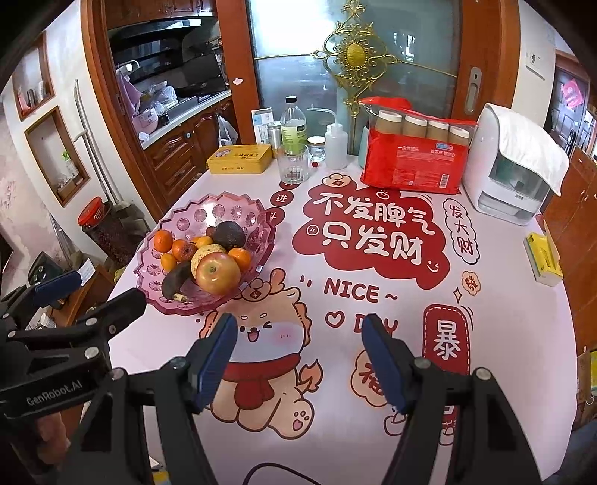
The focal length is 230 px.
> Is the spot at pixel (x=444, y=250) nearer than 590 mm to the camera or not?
Yes.
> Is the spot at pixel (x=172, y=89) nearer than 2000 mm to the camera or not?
Yes.
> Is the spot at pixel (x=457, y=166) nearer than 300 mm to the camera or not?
No.
